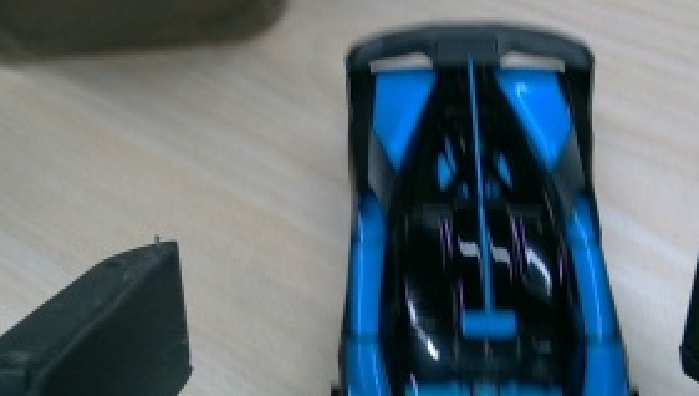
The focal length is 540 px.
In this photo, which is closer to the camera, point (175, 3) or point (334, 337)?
point (334, 337)

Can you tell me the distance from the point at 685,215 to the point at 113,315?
158mm

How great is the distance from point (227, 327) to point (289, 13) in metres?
0.123

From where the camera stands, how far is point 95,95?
198 mm

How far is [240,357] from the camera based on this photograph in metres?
0.147

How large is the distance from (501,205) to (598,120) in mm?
72

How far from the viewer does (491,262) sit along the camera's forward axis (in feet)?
0.400

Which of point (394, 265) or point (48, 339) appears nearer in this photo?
point (48, 339)

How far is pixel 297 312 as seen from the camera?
0.498 feet

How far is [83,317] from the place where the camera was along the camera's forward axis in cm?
6.4

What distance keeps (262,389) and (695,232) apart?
0.132 meters

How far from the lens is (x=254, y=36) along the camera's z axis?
0.207 meters

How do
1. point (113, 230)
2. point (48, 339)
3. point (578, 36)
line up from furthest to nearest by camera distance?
1. point (578, 36)
2. point (113, 230)
3. point (48, 339)

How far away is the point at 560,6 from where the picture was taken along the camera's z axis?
8.00 inches

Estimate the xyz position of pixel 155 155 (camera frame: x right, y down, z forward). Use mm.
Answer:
(-63, -14, 183)

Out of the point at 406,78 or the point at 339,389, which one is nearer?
the point at 339,389

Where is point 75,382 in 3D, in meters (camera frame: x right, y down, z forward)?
(-0.030, 0.020, 0.061)

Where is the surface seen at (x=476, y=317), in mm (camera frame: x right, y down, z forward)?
(28, 27, 118)

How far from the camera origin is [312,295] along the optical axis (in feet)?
0.505

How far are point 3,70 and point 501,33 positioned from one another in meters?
0.178

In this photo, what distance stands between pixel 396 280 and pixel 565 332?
4.0 centimetres

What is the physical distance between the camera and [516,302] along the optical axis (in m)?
0.118

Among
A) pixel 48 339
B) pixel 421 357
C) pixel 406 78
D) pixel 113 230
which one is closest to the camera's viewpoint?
pixel 48 339
